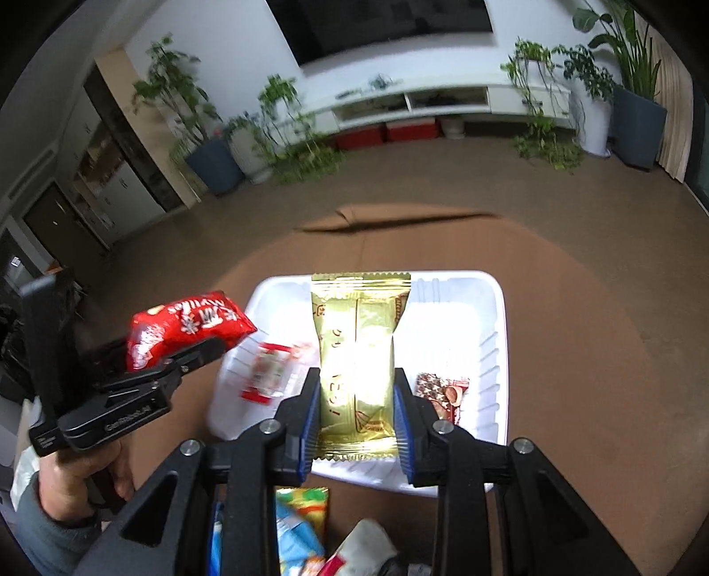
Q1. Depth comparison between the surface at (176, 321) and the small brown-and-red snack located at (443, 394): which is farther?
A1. small brown-and-red snack located at (443, 394)

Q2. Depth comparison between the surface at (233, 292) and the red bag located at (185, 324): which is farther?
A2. surface at (233, 292)

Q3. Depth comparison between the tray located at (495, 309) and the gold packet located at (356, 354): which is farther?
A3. tray

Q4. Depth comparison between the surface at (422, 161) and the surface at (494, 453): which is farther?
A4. surface at (422, 161)

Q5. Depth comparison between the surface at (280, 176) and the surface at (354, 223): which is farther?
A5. surface at (280, 176)

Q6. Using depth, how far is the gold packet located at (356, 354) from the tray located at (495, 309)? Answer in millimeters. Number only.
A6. 161

